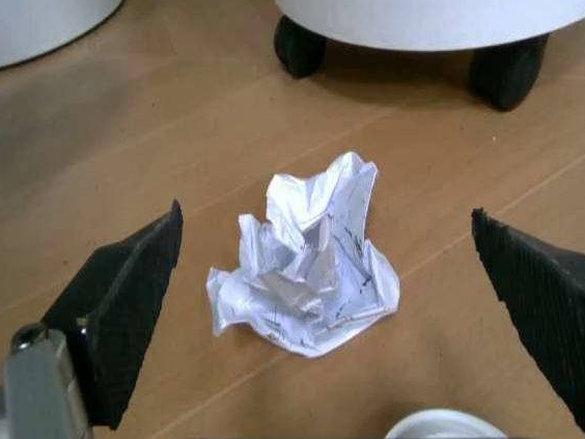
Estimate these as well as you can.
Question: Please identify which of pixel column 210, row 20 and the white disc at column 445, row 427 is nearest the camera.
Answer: The white disc at column 445, row 427.

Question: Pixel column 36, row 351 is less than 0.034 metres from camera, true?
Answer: No

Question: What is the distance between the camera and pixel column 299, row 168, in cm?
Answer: Roughly 33.7 centimetres from the viewpoint.

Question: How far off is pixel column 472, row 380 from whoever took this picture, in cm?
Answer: Its depth is about 20.4 centimetres.

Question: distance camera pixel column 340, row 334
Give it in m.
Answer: About 0.224 metres.

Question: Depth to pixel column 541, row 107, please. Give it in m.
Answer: The depth is 0.334 metres.

